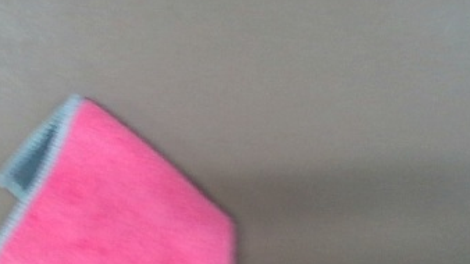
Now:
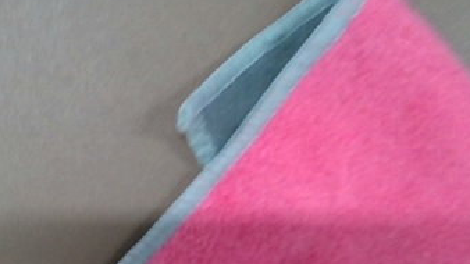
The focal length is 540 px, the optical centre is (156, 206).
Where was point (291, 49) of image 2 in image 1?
[54, 136]
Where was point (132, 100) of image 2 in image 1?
out of view
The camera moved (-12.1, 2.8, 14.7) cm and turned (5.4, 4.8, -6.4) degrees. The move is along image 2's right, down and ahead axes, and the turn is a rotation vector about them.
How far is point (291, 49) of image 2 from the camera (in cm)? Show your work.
Same point in image 1: (54, 136)
Lens distortion: small
Corrected for the turn = (54, 136) rotated by (-5.4, -4.8, 6.4) degrees = (13, 173)
Disparity in x = 13 - 291 = -278 px
Pixels from centre = 13 - 156 = -143 px
Depth = (focal length * move right - pixels from centre * move ahead) / disparity = (540 * (-12.1) - (-143) * 14.7) / (-278) = (-6534 - (-2102.1)) / (-278) = -4431.9 / (-278) = 15.9 cm
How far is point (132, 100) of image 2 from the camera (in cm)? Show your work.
Same point in image 1: out of view, so can't triangulate
Depth: about 16.0 cm
